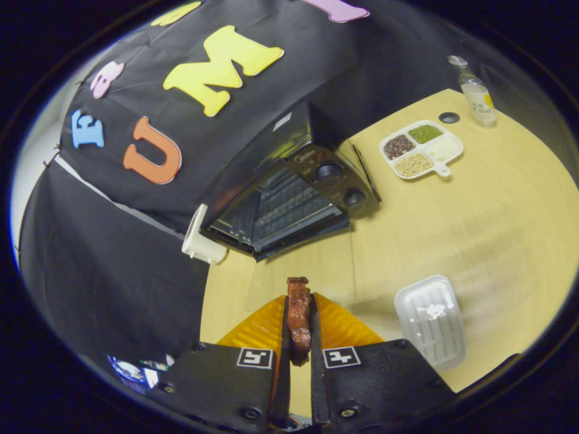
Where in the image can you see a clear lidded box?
[432,319]

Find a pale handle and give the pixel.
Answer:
[200,238]

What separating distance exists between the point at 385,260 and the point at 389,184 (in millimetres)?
177

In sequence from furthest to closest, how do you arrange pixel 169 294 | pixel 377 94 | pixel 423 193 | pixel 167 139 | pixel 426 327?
1. pixel 169 294
2. pixel 167 139
3. pixel 377 94
4. pixel 423 193
5. pixel 426 327

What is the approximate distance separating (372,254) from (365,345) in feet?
0.833

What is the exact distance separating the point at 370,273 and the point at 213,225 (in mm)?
332

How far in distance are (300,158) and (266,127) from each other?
42.1cm

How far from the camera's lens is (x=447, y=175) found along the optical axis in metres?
0.232

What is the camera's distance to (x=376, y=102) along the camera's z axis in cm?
47.0

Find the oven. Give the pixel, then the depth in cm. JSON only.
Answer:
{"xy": [289, 193], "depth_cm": 49.8}

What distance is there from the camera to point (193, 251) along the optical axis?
0.626m

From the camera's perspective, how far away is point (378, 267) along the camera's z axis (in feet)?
0.889

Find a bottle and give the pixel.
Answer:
(476, 96)

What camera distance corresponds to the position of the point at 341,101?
1.592ft

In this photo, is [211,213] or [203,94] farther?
[203,94]

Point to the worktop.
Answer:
[500,205]

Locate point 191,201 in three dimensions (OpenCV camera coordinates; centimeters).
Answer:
(-44.2, -8.0, 79.3)

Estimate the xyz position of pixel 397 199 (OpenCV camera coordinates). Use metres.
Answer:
(0.195, -0.037, 0.311)

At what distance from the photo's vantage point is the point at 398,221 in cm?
28.8

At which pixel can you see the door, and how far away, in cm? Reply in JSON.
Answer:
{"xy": [262, 225], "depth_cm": 49.0}

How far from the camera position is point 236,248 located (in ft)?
1.429

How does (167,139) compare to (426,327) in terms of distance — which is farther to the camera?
(167,139)

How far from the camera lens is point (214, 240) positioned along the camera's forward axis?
0.417 meters
